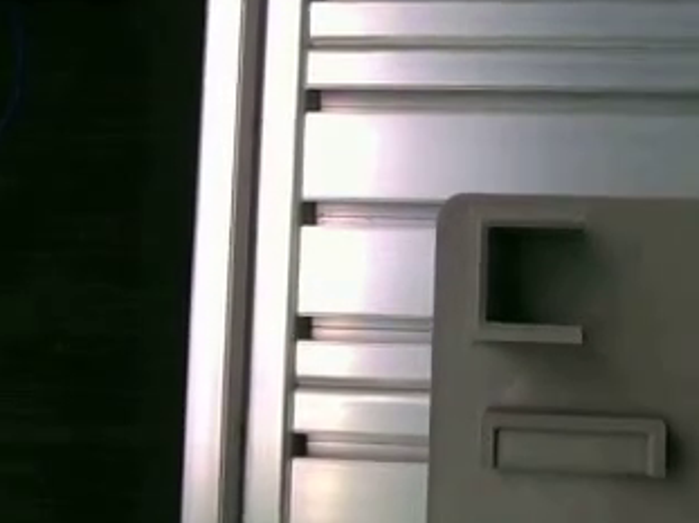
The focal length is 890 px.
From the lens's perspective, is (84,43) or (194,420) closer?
(194,420)

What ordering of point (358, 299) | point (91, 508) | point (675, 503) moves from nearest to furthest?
point (675, 503)
point (358, 299)
point (91, 508)

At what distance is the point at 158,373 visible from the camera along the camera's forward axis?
1.173 m

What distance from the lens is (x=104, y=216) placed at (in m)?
1.195

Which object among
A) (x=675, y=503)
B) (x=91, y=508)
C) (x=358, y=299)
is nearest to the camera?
(x=675, y=503)

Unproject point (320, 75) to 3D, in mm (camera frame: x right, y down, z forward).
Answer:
(-10, -65, 312)

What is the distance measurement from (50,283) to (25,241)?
0.216ft

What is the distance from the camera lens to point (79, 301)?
1.197 m

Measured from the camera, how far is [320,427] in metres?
0.308

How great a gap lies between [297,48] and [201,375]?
0.118 m

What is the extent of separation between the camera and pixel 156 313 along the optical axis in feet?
3.862

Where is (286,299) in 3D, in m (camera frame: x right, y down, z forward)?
(-0.021, 0.013, 0.310)

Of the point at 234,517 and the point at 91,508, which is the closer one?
the point at 234,517

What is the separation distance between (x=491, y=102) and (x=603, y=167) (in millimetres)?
45

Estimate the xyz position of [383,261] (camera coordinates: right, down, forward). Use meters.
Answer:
(0.012, 0.000, 0.305)

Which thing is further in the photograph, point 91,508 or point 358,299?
point 91,508

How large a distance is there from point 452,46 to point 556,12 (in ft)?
0.122

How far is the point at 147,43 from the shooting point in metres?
1.195

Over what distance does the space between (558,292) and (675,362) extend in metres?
0.044

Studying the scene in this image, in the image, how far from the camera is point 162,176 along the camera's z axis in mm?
1183

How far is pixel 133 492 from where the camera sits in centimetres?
117.1

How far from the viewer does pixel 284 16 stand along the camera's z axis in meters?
0.313

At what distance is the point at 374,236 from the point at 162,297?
0.905 meters
